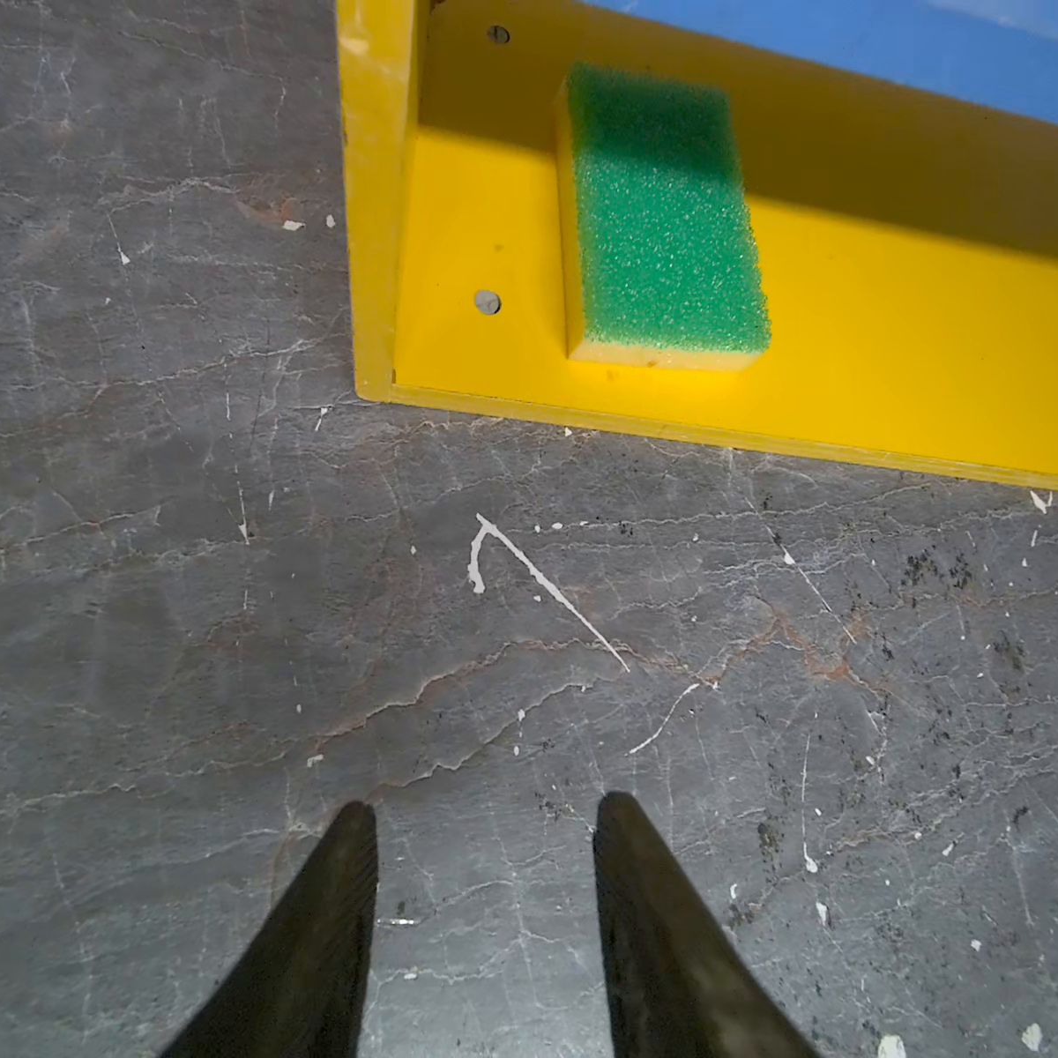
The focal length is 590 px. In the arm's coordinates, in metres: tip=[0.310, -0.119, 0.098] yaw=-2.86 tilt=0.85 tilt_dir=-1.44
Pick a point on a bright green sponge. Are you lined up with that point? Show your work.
Bright green sponge: pixel (665, 214)
Where the gripper would land if lowered straight down: (432, 803)
Error right in the picture ≈ 0.075 m
Error up in the picture ≈ 0.181 m
Picture right, in the arm's axes = (cos(yaw), sin(yaw)) = (cos(-2.86), sin(-2.86)) = (-0.961, -0.278)
Picture up, in the arm's axes = (-sin(yaw), cos(yaw)) = (0.278, -0.961)
Move = error right × picture right + error up × picture up = 0.075 × (-0.961, -0.278) + 0.181 × (0.278, -0.961) = (-0.022, -0.195) m
Target = tip + move = (0.310, -0.119) + (-0.022, -0.195) = (0.288, -0.314) m
Distance to move = √((-0.022)² + (-0.195)²) = 0.196 m
Lined up (within 0.02 m)? 0.196 ≥ 0.02, so no
